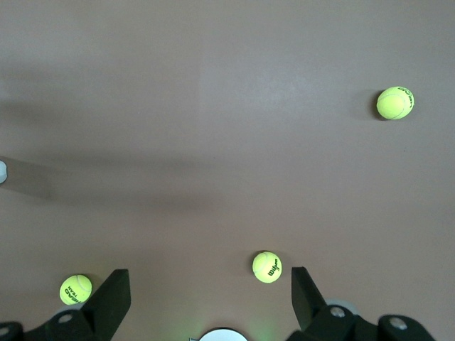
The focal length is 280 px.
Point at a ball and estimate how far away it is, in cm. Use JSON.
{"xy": [395, 102], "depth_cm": 55.1}
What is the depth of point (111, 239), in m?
0.670
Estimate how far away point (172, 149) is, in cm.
62.5
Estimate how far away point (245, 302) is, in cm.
69.9
